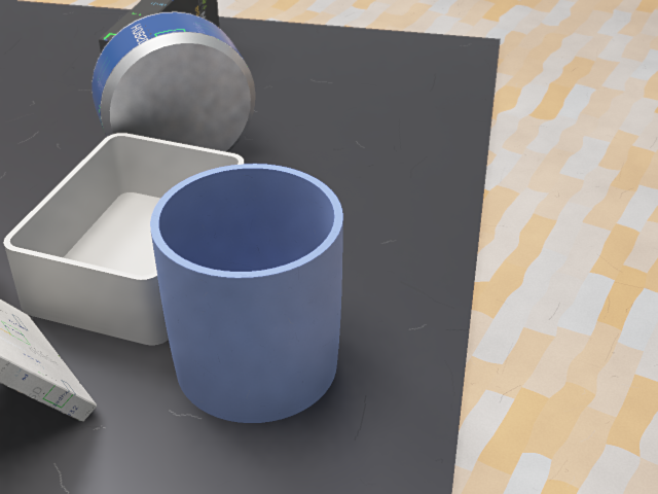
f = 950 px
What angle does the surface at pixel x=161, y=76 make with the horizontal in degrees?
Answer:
90
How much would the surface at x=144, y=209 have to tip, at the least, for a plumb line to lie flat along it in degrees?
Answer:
90
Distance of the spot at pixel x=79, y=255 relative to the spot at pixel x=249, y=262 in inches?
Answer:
4.0
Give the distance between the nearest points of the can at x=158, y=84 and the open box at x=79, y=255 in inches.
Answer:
0.2
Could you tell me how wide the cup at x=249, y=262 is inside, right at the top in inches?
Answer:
2.7
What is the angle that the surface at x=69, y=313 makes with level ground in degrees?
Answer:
90
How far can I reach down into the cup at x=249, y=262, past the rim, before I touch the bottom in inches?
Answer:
2.8
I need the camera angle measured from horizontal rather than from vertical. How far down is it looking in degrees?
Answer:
38
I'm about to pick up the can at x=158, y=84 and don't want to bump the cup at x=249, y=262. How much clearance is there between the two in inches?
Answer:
4.6
